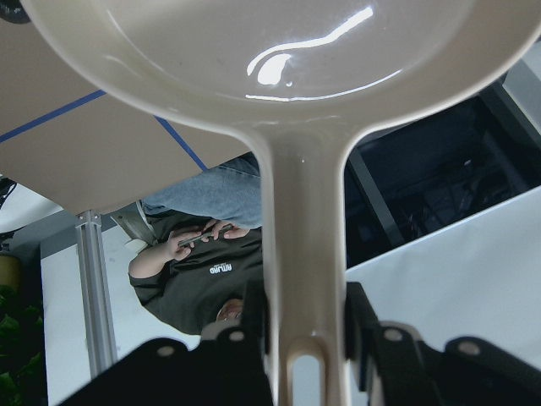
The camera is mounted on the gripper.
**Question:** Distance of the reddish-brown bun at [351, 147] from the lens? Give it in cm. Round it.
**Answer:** Not in view.

